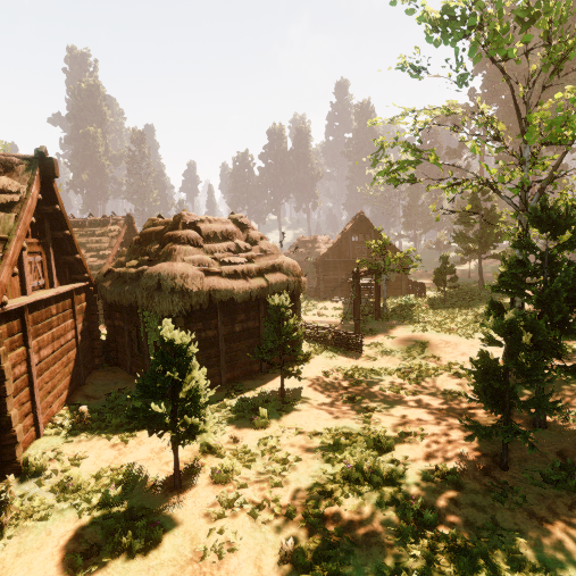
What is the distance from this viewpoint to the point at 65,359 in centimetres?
1224

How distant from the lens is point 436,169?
6835 centimetres

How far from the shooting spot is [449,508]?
23.2 feet

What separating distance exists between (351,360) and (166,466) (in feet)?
33.4

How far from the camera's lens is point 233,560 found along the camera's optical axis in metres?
6.07

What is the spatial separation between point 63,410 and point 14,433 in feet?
11.5

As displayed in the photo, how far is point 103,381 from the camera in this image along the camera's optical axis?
14.8 m

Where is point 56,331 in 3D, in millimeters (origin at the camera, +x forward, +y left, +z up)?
(11559, 7406, -1388)

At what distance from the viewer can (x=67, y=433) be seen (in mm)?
10048

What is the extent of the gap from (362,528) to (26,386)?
8.87m

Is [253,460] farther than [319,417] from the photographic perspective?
No

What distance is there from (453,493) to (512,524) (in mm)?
1116

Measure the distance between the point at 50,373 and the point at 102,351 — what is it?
5241mm

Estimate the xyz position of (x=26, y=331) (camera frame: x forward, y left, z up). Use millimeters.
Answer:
(9465, 6839, -1137)

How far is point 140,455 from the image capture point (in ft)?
30.2

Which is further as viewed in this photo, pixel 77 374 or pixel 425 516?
pixel 77 374

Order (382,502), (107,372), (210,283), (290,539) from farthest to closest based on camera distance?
1. (107,372)
2. (210,283)
3. (382,502)
4. (290,539)

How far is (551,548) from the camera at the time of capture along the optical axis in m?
6.06

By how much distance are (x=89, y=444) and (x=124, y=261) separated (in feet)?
25.3

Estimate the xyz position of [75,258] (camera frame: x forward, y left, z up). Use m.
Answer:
(13.63, 7.97, 1.10)

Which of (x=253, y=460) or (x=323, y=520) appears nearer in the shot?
(x=323, y=520)

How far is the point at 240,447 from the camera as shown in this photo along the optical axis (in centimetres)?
956

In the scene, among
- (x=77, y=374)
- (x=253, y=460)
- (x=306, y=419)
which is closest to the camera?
(x=253, y=460)
